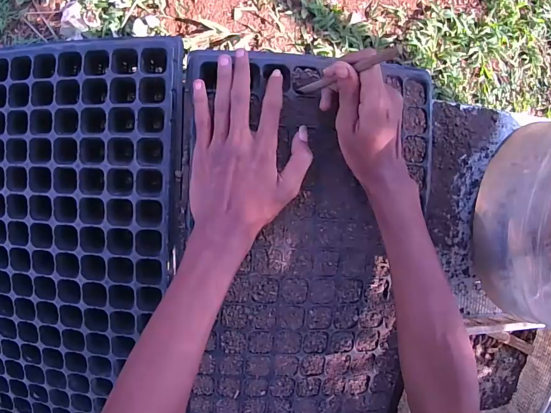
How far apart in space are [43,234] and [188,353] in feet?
0.714

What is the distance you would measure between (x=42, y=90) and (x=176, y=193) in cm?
18.8

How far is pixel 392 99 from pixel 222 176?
0.171 metres

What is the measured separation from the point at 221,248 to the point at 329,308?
0.507ft

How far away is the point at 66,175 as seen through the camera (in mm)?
364

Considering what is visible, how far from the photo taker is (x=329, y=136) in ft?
1.288

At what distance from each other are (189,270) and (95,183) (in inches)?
5.60

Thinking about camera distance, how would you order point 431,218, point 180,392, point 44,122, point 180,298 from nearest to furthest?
point 180,392 < point 180,298 < point 44,122 < point 431,218

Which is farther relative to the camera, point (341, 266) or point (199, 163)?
point (341, 266)

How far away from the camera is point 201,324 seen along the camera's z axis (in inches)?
12.08

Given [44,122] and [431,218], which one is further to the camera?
[431,218]

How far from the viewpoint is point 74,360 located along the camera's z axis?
1.289 ft

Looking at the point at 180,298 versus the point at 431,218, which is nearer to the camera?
the point at 180,298

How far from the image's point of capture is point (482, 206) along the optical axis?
38.8 centimetres

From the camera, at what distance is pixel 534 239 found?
31.0 centimetres

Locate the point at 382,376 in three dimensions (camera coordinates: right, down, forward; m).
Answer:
(0.142, 0.213, 0.443)

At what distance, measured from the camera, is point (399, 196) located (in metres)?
0.347

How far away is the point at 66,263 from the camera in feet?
1.232

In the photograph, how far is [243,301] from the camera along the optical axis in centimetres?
40.4

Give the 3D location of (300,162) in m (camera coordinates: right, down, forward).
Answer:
(0.024, -0.041, 0.359)

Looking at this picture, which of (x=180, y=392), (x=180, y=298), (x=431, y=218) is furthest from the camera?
(x=431, y=218)

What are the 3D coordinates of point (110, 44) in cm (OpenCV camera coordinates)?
(-16.6, -16.9, 34.8)

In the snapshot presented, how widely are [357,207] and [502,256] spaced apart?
17.1cm
